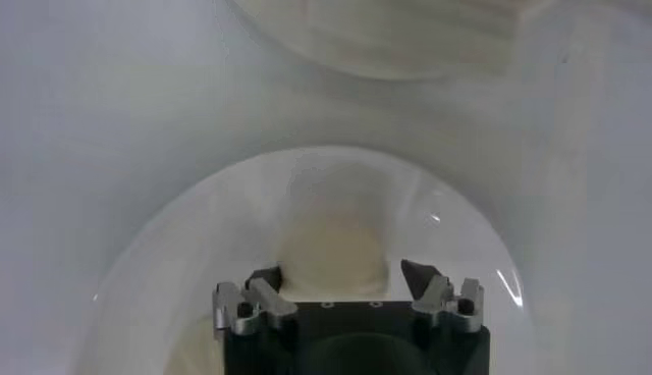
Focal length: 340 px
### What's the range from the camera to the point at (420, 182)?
About 0.242 metres.

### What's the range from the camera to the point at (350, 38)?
About 0.247 metres.

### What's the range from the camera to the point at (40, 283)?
About 0.211 metres.

